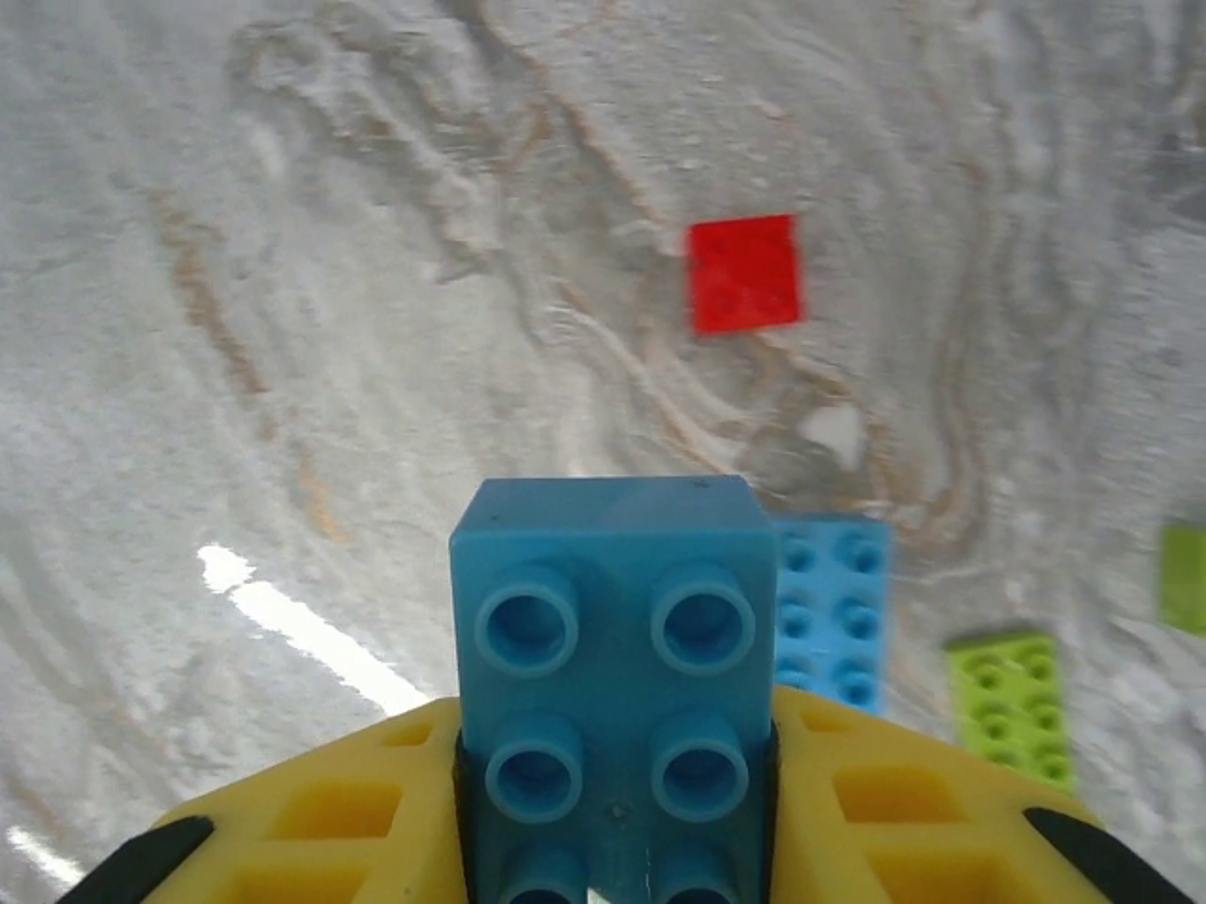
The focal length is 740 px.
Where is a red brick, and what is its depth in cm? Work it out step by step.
Pixel: (743, 272)
Edges: (686, 280), (802, 269)
Size in the image = √((802 − 686)² + (280 − 269)²) = 117 px
Physical size ≈ 3.4 cm
Depth = focal length × physical size / size in the image = 740 × 3.4 / 117 = 21.5 cm
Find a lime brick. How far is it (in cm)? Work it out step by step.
Pixel: (1012, 703)
Edges: (955, 723), (1062, 709)
Size in the image = √((1062 − 955)² + (723 − 709)²) = 108 px
Physical size ≈ 3.1 cm
Depth = focal length × physical size / size in the image = 740 × 3.1 / 108 = 21.2 cm
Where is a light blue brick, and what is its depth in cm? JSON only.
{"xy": [613, 648], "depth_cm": 7.2}
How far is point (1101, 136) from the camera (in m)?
0.23
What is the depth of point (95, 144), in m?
0.23
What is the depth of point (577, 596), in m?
0.07
